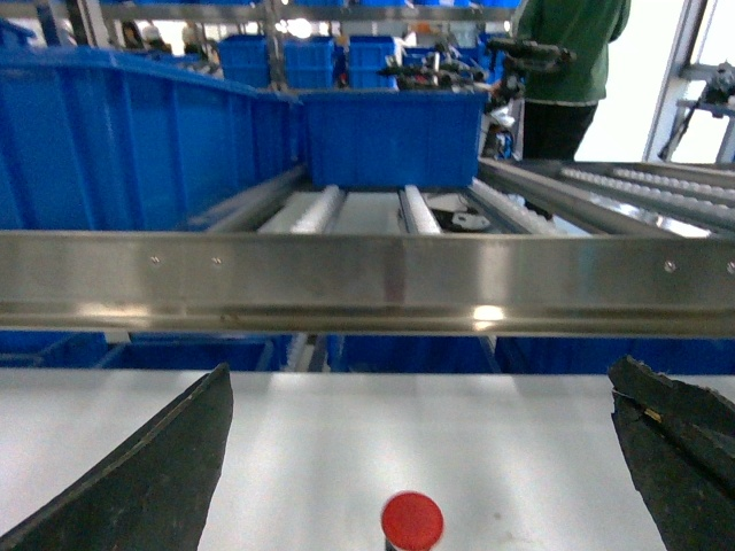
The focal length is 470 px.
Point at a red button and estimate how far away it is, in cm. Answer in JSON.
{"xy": [412, 520], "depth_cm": 28.8}
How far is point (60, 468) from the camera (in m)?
0.417
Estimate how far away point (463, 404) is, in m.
0.475
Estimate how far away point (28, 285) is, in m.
0.428
